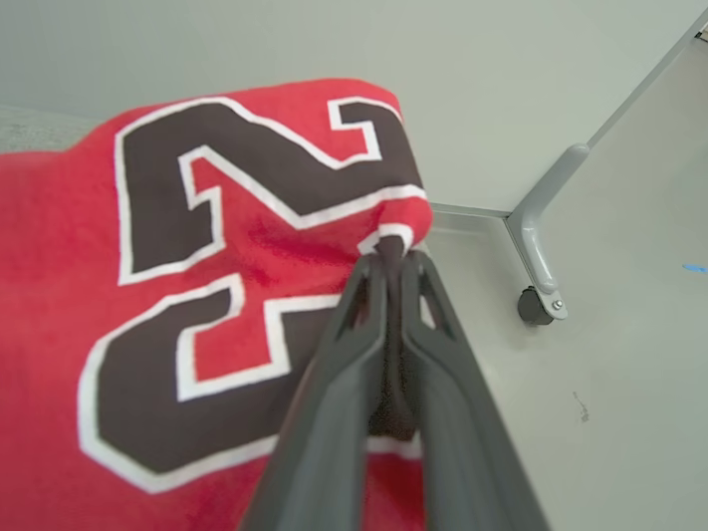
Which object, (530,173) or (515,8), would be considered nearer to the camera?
(515,8)

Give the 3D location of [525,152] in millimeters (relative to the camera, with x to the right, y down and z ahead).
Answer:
(247, -161, 687)

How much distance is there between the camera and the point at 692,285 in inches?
43.52

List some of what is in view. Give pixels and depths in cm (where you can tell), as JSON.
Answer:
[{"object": "number", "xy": [166, 208]}, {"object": "wheeled metal stand", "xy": [541, 268], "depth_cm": 77.4}]

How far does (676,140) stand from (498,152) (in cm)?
129.3

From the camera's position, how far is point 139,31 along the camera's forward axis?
1.477 feet

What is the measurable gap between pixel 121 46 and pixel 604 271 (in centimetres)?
93.9

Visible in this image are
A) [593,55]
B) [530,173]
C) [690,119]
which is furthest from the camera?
[690,119]

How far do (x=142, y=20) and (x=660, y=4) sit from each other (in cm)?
55.1

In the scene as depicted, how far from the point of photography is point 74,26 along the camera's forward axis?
0.435 metres

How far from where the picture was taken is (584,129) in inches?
26.13

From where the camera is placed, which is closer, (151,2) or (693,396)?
(151,2)

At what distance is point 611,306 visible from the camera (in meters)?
0.931

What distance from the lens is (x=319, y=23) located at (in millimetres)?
471

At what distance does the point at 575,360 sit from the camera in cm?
80.7

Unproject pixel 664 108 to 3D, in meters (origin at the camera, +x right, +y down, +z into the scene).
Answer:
(1.151, -0.580, 1.716)

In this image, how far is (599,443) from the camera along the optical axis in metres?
0.722

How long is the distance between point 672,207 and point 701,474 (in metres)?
0.782
